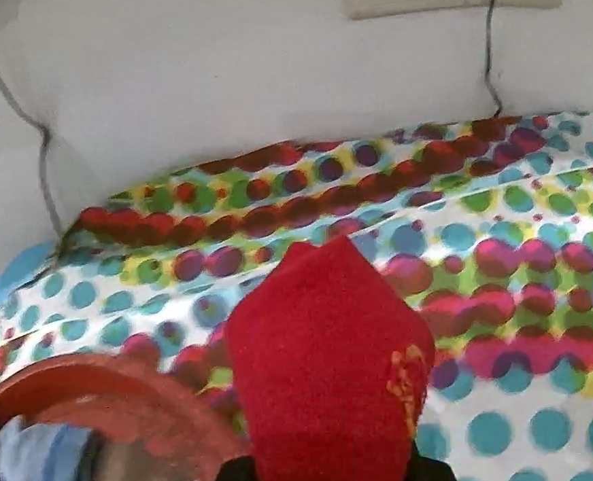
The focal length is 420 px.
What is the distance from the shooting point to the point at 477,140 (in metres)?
0.32

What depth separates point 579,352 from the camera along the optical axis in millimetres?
191

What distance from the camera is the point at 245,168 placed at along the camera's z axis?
0.34 meters

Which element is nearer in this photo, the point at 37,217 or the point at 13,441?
the point at 13,441

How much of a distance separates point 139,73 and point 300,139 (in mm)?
140

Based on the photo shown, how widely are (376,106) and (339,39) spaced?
0.07 m

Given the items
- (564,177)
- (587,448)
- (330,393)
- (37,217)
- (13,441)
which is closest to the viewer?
(330,393)

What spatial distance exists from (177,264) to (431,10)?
0.27 meters

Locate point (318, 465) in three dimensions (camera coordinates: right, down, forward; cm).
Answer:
(0.4, 4.4, 7.4)

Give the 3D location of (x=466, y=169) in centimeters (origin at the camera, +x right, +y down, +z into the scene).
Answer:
(13.0, -5.9, 30.4)

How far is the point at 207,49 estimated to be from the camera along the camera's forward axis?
0.27m

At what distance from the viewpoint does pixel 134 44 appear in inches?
10.31

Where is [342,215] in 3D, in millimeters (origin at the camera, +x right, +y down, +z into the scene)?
(33, -19, 301)

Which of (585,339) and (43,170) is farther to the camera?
(43,170)

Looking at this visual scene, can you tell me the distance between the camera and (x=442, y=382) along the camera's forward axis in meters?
0.20

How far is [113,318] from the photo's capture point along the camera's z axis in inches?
11.04

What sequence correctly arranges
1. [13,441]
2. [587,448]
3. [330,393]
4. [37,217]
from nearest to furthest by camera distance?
[330,393] < [587,448] < [13,441] < [37,217]

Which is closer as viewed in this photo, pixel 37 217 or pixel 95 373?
pixel 95 373

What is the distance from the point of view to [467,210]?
27.5 centimetres

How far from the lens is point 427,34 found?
0.900ft

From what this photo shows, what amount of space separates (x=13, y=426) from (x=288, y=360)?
23.1 centimetres

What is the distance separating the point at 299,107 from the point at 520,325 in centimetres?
22.4
